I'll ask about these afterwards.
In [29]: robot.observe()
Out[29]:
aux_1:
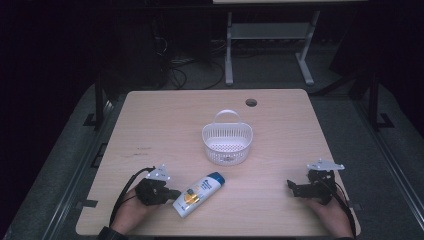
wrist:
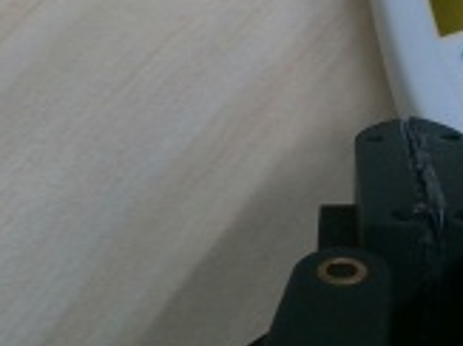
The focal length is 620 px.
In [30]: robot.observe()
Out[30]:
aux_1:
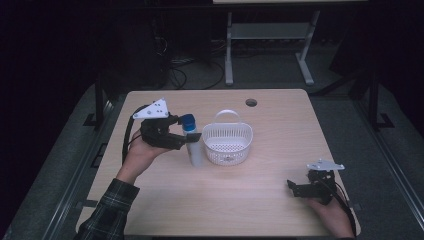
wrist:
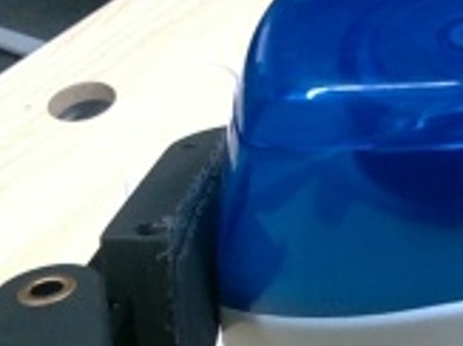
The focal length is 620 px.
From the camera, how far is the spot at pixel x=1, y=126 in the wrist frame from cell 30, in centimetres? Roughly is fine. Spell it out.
forty-eight centimetres
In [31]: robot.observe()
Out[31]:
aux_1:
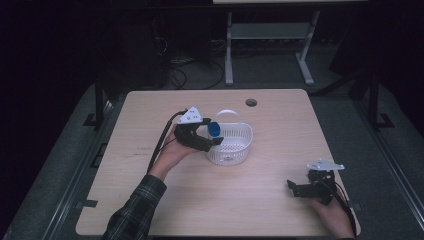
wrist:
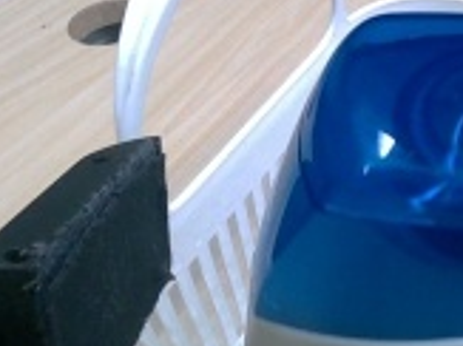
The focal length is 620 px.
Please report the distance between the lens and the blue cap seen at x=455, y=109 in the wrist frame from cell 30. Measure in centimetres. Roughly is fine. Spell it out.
six centimetres
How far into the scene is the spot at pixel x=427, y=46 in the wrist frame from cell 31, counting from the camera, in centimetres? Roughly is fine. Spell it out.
seven centimetres
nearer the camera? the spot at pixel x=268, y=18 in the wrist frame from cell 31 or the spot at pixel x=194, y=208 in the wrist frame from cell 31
the spot at pixel x=194, y=208 in the wrist frame from cell 31
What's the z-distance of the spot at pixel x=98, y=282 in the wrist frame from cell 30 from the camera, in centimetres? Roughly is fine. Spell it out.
seven centimetres
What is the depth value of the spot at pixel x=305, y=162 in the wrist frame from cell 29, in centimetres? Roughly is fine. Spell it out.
thirteen centimetres
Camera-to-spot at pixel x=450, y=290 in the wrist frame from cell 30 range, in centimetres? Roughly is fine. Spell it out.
seven centimetres
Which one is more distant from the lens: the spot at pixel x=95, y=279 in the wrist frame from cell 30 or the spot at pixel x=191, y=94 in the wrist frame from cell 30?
the spot at pixel x=191, y=94 in the wrist frame from cell 30
